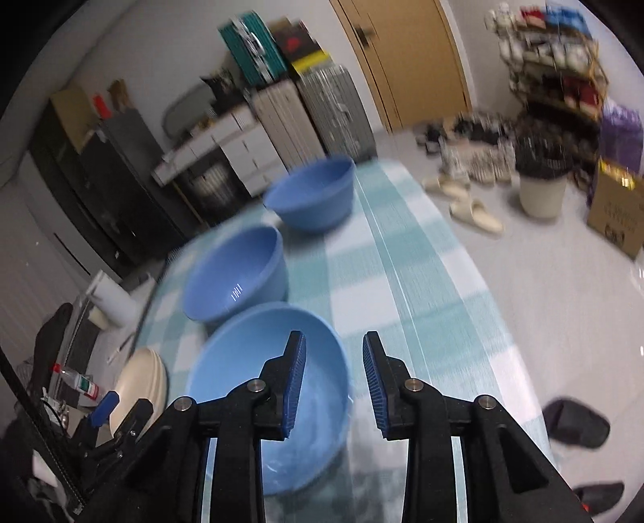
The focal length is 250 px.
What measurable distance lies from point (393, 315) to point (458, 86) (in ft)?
8.057

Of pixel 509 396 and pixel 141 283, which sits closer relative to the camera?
pixel 509 396

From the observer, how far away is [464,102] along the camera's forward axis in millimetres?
1639

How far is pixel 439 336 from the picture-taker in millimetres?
232

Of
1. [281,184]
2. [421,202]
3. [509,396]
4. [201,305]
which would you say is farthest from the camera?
[281,184]

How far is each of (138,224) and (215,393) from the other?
230.5 centimetres

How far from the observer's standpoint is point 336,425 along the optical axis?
201 mm

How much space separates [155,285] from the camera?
2.778 ft

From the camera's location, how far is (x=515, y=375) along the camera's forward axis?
172 mm

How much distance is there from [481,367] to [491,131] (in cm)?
175.1

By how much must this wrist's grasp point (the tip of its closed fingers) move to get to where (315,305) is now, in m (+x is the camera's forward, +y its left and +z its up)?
(0.195, 0.024, 0.002)

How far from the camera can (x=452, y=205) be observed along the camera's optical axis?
0.962 meters

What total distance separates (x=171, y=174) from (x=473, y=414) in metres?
2.111

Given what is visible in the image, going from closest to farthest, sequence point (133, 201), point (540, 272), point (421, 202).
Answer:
point (421, 202) < point (540, 272) < point (133, 201)

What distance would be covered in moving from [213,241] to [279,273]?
414mm

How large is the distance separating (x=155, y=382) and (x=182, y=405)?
0.332m

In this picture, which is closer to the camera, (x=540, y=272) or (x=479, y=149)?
(x=540, y=272)

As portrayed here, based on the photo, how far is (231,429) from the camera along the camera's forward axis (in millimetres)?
55

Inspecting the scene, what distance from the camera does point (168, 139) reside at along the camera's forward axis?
162.7cm

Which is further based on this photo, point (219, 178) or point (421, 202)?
point (219, 178)

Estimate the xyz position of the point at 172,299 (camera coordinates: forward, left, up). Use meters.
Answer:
(0.497, 0.382, -0.050)

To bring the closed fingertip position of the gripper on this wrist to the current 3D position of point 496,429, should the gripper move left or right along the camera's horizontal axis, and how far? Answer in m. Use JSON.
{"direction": "right", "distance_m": 0.048}

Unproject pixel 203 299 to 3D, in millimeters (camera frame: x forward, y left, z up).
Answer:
(325, 190, -30)

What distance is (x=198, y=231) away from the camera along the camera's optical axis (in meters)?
1.999

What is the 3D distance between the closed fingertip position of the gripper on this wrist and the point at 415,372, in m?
0.132

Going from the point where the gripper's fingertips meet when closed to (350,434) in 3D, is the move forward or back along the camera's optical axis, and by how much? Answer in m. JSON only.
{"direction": "forward", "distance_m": 0.072}

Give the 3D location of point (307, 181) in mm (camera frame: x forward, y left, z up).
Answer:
(449, 49, 189)
